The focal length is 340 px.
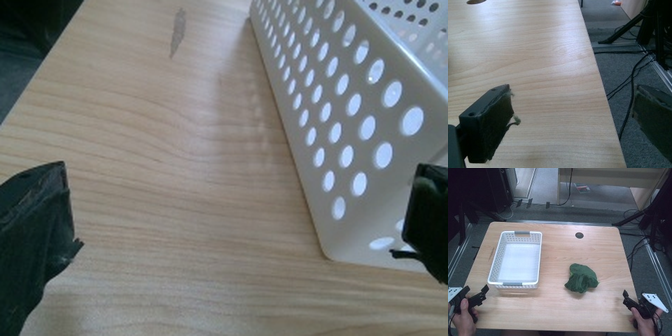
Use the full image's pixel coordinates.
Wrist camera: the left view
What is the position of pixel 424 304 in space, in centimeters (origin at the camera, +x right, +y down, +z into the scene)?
(8.6, 5.9, 15.0)

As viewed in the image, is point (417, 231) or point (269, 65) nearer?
point (417, 231)

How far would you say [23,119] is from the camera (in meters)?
0.150

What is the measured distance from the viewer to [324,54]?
0.172m

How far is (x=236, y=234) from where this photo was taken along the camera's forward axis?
144 millimetres

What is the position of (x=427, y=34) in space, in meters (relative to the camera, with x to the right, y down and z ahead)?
(0.209, -0.138, 0.360)

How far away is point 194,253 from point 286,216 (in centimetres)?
5.1

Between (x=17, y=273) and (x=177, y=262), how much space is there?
0.068 m

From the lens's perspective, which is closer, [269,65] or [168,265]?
[168,265]

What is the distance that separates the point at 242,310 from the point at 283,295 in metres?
0.019

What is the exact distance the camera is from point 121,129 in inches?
6.53

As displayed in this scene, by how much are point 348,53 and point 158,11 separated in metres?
0.183

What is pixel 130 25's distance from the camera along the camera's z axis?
0.244 metres

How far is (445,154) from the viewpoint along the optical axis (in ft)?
0.285

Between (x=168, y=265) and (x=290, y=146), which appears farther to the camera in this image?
(x=290, y=146)

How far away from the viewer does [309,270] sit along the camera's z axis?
0.143m

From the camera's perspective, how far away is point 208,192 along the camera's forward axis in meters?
0.155
